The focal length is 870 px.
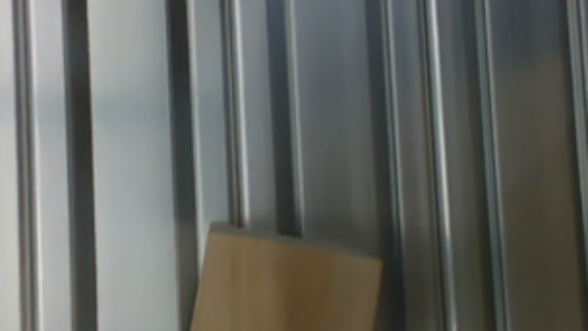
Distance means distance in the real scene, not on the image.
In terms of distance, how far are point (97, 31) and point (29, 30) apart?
26mm

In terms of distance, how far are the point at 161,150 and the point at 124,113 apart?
2.0 centimetres

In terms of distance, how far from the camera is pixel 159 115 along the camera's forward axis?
1.114 ft

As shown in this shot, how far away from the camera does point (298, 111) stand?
34.5cm

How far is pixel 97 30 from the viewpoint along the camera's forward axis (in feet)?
1.110

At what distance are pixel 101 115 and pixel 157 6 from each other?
4.8 cm

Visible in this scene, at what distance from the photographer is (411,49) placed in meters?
0.350

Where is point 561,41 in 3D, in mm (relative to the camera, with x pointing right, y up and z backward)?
(109, 51, -356)

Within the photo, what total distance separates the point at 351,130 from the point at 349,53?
0.031 m

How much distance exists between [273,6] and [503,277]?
14.1 centimetres

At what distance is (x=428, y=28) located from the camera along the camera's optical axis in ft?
1.152

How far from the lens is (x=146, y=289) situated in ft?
1.106

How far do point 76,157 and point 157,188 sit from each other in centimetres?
3.3

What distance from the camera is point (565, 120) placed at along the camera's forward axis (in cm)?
35.4

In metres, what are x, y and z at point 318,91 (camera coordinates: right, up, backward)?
(0.010, 0.029, -0.346)

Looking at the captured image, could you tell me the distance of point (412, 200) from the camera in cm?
34.8

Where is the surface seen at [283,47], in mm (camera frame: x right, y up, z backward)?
(-4, 47, -345)

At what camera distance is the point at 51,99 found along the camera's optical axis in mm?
336
